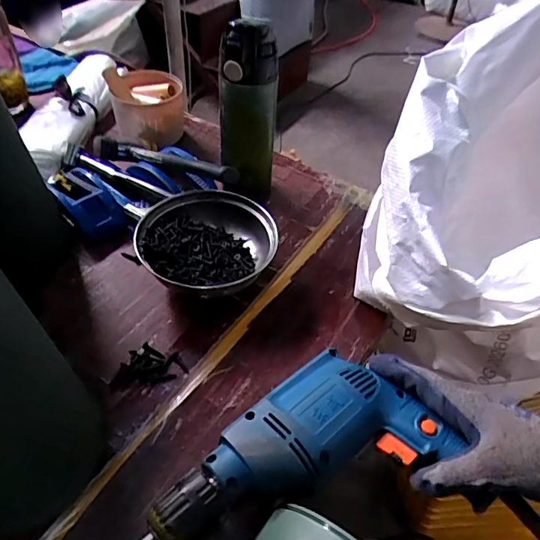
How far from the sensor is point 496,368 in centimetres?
49.7

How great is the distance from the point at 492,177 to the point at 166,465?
1.626ft

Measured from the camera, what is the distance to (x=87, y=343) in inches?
18.83

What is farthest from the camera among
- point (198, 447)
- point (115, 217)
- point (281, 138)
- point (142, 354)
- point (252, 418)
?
point (281, 138)

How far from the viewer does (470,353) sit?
0.514 meters

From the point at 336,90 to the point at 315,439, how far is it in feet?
8.362

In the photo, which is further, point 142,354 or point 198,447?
point 142,354

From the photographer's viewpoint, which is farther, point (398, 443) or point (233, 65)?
point (233, 65)

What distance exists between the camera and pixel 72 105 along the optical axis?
711 millimetres

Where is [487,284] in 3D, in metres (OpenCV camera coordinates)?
(0.196, 0.013, 0.407)

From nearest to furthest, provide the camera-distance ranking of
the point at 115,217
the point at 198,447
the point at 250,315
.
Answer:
the point at 198,447 < the point at 250,315 < the point at 115,217

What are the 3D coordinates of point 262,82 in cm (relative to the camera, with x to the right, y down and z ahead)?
(-0.9, -21.4, 51.6)

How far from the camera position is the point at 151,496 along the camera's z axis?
0.370m

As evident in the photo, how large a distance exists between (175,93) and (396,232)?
43.8 cm

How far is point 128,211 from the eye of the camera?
586mm

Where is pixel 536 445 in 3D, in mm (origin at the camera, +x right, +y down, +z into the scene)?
(189, 124, 321)

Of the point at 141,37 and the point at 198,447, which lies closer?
the point at 198,447

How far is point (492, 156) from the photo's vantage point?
0.546m

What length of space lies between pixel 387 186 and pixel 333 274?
14.9cm

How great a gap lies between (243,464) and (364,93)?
246.4cm

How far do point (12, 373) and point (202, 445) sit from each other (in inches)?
7.03

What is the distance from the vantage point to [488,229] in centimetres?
61.3

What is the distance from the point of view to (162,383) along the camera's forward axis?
17.37 inches
